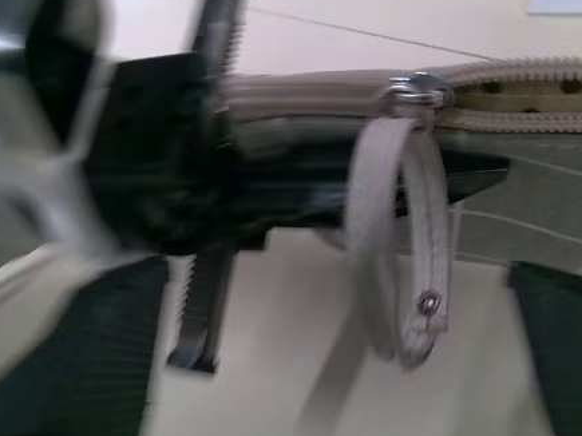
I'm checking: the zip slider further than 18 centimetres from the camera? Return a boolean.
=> false
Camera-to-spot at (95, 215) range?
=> 12.3 centimetres
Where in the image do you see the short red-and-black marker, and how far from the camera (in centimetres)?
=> I don't see any short red-and-black marker in this image.
